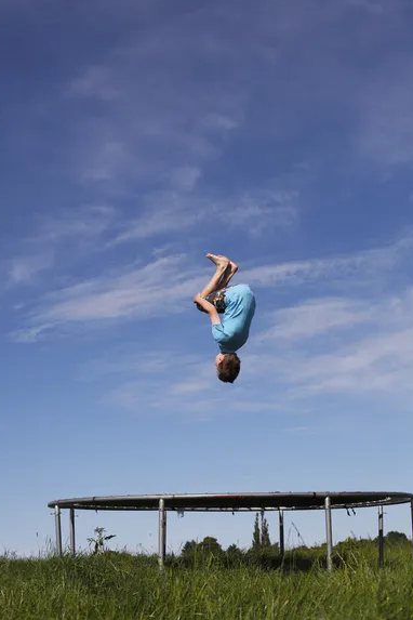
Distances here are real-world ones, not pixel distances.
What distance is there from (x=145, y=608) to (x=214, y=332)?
3034 mm

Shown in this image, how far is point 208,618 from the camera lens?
15.6 ft

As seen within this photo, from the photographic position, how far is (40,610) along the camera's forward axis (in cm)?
523

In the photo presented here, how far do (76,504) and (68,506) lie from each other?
379mm

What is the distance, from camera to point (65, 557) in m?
8.04

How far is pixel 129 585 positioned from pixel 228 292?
311 centimetres

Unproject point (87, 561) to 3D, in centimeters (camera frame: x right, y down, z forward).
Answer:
(-123, 259, 778)

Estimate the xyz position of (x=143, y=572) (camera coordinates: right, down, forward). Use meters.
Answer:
(-0.61, 2.55, 7.34)

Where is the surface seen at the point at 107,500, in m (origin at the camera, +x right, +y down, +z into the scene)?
(-1.25, 2.41, 9.55)

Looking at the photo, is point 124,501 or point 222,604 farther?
point 124,501

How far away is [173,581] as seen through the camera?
18.9ft

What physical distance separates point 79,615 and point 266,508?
239 inches

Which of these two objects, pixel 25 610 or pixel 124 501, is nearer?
pixel 25 610

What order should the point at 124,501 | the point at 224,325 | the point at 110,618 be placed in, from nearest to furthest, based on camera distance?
the point at 110,618 → the point at 224,325 → the point at 124,501

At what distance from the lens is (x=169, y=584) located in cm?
572

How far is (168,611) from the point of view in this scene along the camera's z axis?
5166 millimetres

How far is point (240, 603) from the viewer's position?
515cm

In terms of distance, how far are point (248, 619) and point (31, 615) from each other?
1527 millimetres

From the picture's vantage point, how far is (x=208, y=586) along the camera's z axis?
5321 mm

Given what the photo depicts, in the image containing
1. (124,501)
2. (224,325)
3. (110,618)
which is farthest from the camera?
(124,501)

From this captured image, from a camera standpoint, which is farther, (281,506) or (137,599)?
(281,506)

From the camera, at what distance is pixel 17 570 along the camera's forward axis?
7.86 m

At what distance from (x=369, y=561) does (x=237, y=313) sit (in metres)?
3.01
